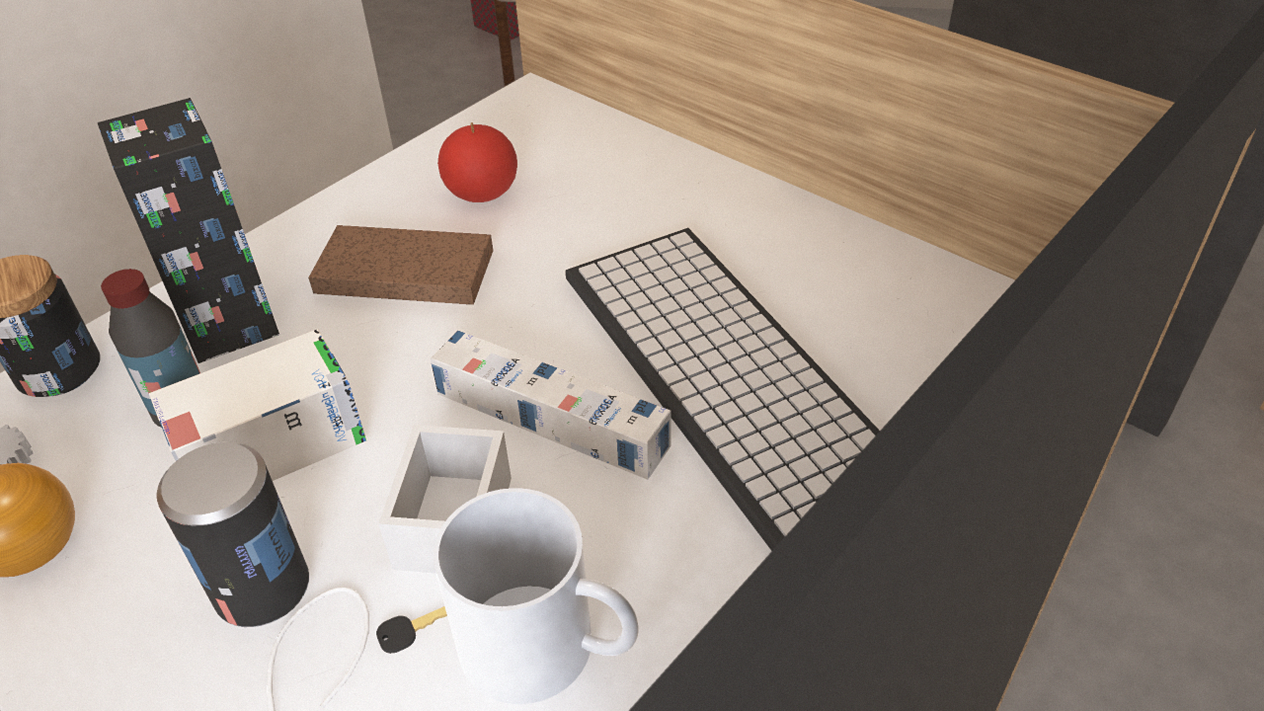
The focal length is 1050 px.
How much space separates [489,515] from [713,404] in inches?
9.20

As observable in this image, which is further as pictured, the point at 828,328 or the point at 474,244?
the point at 474,244

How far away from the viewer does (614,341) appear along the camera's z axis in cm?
90.4

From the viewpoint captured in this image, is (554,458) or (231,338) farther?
(231,338)

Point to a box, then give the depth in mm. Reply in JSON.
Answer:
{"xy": [402, 265], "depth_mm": 961}

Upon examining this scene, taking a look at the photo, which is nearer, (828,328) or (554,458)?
(554,458)

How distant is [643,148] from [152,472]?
0.584 meters

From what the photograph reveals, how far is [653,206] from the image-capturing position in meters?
1.051

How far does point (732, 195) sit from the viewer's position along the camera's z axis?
106.2 centimetres

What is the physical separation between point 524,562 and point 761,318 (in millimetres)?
316

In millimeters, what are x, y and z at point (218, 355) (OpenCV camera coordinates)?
(-356, 0, 908)

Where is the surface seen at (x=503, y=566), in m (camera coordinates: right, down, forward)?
(-0.087, 0.142, 0.708)

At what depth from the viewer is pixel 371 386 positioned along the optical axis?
0.879 m

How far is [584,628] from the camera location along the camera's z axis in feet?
2.177

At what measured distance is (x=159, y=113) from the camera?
0.820 metres

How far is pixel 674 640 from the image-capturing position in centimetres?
70.0

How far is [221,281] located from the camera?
2.842ft

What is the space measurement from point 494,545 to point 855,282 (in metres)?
0.442
